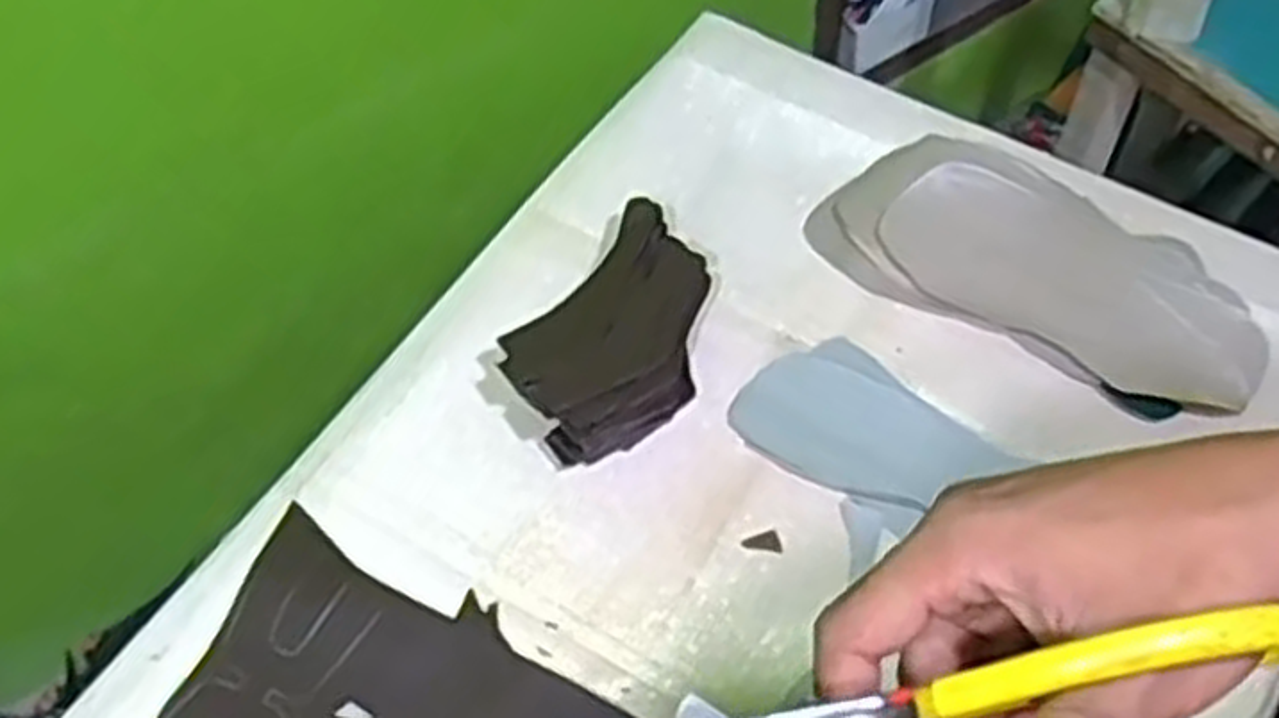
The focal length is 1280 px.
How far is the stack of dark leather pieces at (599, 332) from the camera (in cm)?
88.2
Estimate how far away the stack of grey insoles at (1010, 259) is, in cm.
90.5
